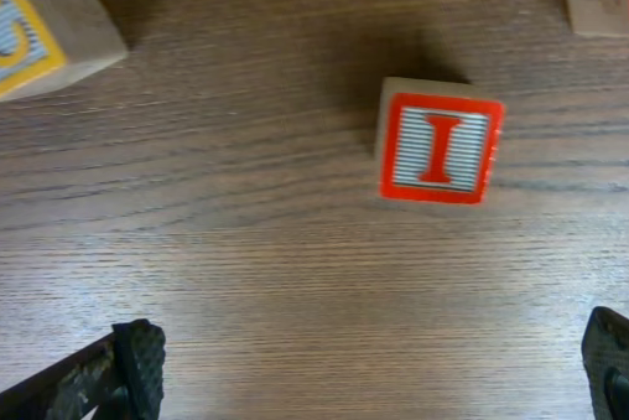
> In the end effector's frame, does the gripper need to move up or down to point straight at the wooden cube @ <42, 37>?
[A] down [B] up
B
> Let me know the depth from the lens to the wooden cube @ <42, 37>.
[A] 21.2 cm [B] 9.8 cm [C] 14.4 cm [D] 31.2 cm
B
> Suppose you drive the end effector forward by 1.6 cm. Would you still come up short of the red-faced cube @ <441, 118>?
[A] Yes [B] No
A
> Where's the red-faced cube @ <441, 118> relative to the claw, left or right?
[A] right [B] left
A
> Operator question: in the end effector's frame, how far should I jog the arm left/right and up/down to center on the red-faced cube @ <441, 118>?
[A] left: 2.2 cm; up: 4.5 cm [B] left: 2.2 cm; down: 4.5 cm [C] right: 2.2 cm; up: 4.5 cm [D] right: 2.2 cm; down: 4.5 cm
C
